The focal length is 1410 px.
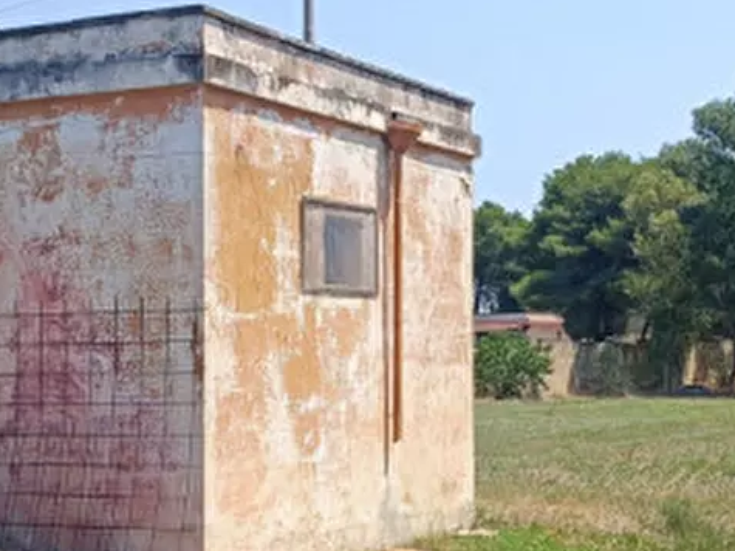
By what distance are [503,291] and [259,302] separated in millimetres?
66251

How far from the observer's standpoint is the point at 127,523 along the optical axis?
1020 centimetres

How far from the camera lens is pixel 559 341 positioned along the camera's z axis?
165 ft

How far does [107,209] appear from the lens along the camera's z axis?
1035 cm

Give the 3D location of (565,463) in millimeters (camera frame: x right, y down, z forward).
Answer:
(3072, 2914, 21730)

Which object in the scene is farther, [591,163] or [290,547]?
[591,163]

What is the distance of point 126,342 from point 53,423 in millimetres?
887

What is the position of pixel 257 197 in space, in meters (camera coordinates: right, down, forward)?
(-0.82, -0.58, 10.69)

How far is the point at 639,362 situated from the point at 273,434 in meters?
44.5

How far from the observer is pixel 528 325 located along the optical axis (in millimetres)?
56650

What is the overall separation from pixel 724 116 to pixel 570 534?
41182 mm

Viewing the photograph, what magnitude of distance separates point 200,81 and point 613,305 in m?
51.7

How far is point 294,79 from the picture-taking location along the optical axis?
11134 millimetres

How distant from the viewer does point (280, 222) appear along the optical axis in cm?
1096

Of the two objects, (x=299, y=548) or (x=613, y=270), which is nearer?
(x=299, y=548)

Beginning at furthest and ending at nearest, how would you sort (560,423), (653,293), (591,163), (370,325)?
(591,163)
(653,293)
(560,423)
(370,325)

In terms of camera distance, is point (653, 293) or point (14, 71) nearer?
point (14, 71)

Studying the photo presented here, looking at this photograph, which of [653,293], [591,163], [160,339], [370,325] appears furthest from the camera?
[591,163]

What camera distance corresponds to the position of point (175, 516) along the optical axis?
10.0 meters

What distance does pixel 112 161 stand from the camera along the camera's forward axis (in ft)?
34.0

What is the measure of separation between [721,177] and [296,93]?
42242 millimetres

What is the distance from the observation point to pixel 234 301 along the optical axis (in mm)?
10363

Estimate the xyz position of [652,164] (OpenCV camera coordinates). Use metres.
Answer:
(12.20, -4.74, 60.43)
